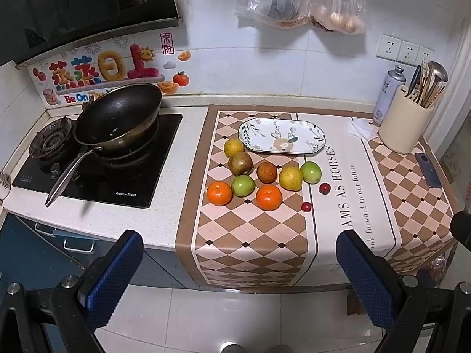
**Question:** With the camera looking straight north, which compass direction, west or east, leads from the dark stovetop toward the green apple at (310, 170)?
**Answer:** East

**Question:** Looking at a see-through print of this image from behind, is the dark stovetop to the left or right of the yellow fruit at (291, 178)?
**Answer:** Right

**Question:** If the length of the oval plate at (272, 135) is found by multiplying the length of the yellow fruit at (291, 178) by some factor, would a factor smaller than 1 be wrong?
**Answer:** Yes

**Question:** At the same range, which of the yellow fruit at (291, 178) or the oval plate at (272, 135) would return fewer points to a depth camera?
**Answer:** The yellow fruit

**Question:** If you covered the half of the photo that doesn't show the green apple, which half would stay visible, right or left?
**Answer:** Right

